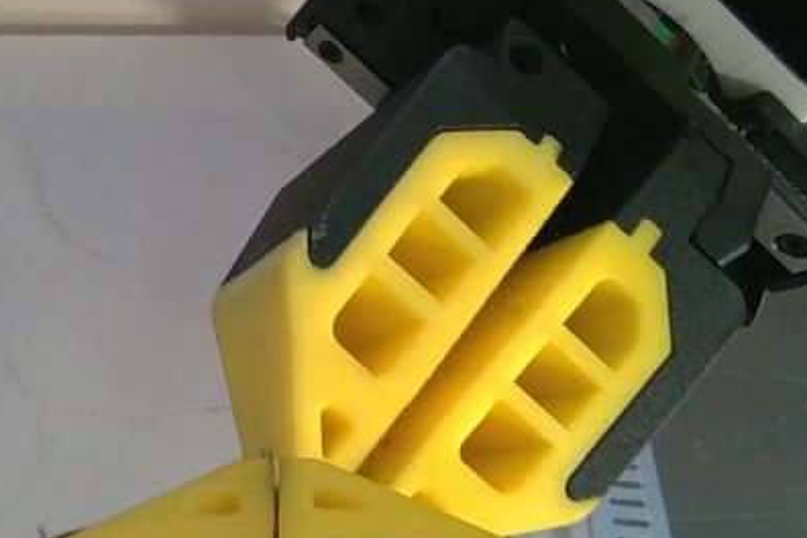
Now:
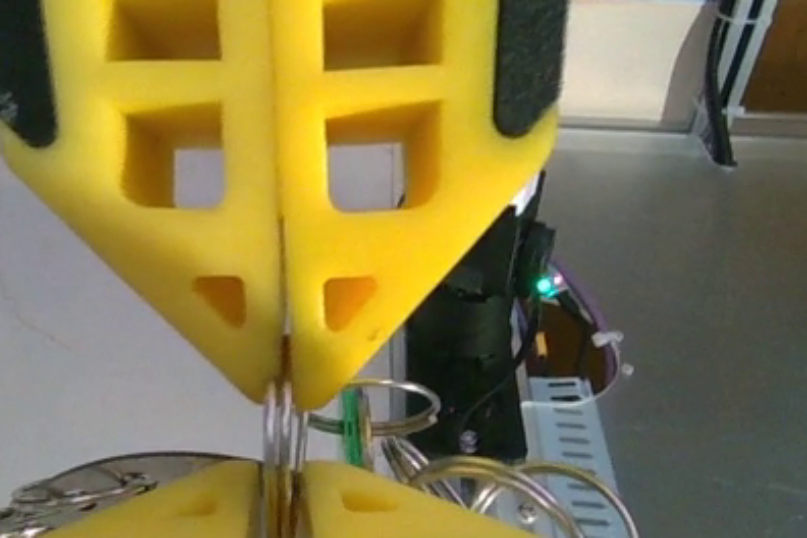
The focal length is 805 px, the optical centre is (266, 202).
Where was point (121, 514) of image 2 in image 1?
on the gripper
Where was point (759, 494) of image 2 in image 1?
[775, 385]
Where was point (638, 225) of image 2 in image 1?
hidden
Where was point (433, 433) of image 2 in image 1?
hidden
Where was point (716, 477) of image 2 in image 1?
[734, 371]
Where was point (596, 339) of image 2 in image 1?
hidden
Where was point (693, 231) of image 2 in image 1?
hidden
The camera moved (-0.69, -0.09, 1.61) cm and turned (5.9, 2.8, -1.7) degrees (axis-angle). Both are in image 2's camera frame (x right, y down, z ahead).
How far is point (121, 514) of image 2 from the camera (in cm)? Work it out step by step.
Match in image 1: it moves with the camera, so can't triangulate
Depth ~ 7.8 cm
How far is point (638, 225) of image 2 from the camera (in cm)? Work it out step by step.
Match in image 1: hidden, so can't triangulate
Depth ~ 64.5 cm
